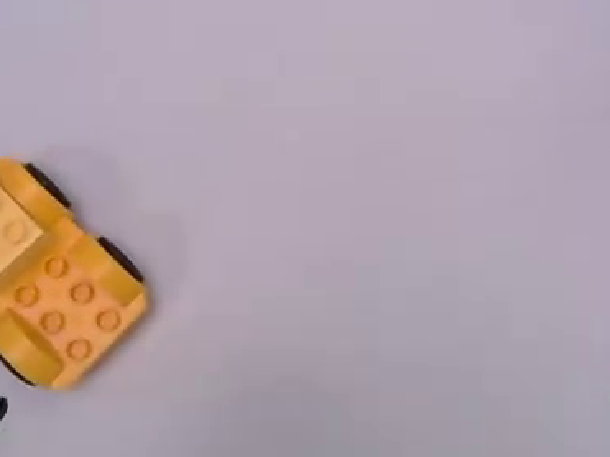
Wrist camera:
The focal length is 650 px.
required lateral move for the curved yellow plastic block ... left
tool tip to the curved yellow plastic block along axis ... 13.8 centimeters
